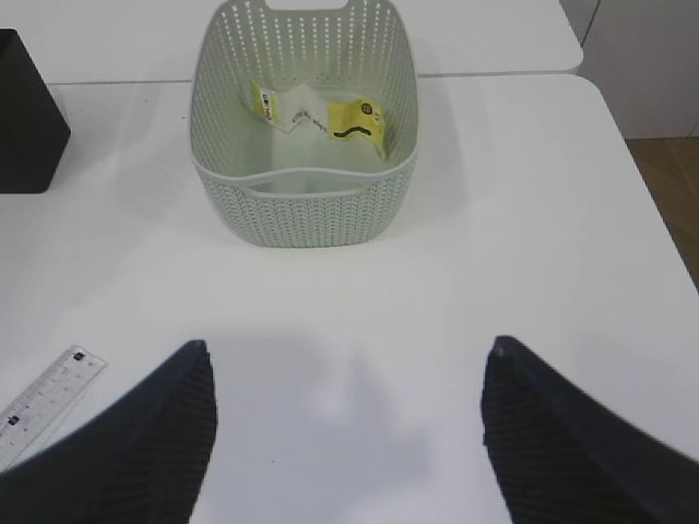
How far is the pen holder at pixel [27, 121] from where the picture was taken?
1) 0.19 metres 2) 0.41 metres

2

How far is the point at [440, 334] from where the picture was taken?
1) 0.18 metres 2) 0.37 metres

2

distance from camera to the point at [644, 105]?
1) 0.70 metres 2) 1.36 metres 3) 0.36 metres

2

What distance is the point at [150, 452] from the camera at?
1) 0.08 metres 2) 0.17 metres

1

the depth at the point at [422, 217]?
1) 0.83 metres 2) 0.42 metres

2

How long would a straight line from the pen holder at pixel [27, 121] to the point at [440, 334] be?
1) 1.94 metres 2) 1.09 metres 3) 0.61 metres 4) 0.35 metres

4

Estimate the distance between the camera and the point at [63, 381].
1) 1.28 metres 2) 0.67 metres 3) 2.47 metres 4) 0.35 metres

4

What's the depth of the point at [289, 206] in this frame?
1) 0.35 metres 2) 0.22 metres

1

